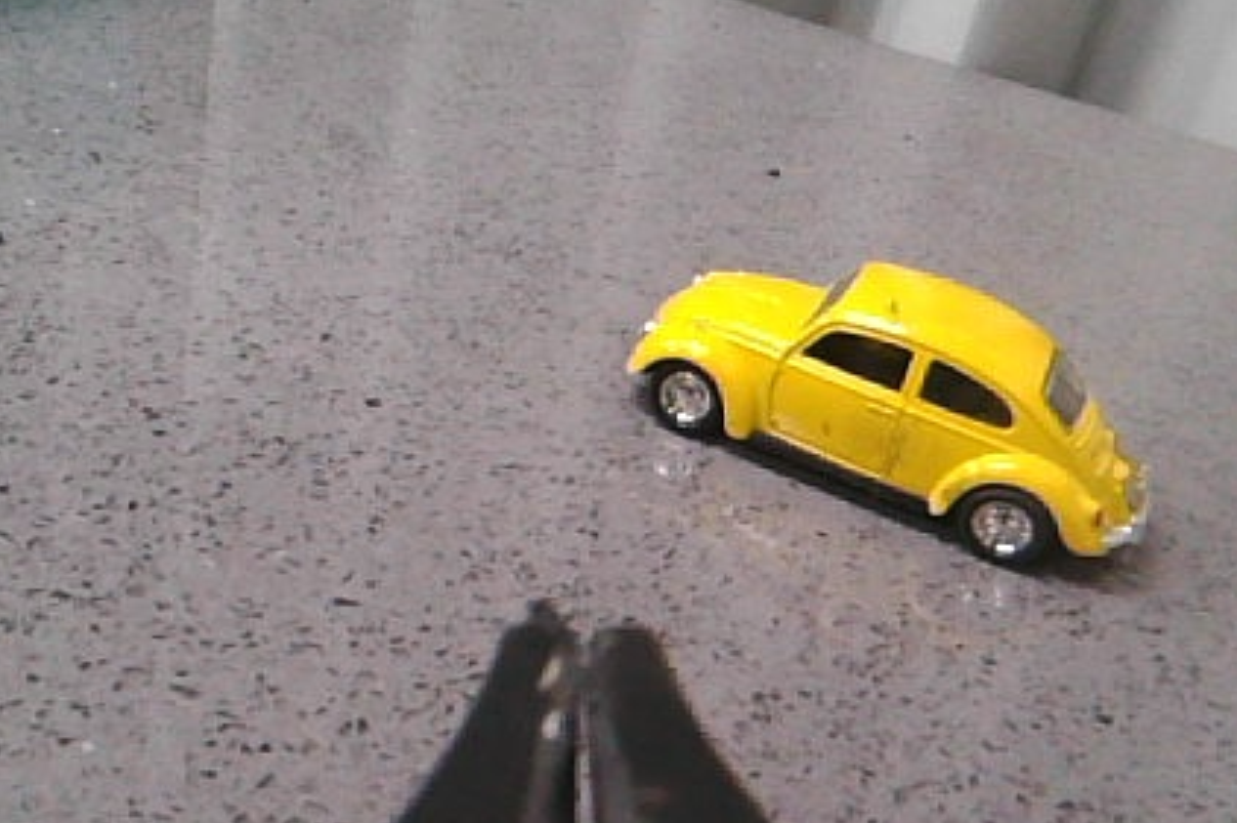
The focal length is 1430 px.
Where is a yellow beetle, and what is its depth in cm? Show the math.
Pixel: (910, 379)
Edge pixels: (671, 296), (1145, 491)
Apparent size = √((1145 - 671)² + (491 - 296)²) = 513 px
Real size ≈ 10.5 cm
Distance = focal length · real size / apparent size = 1430 · 10.5 / 513 = 29.3 cm
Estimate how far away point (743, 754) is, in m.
0.225
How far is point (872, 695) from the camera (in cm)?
24.4
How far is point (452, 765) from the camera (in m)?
0.089
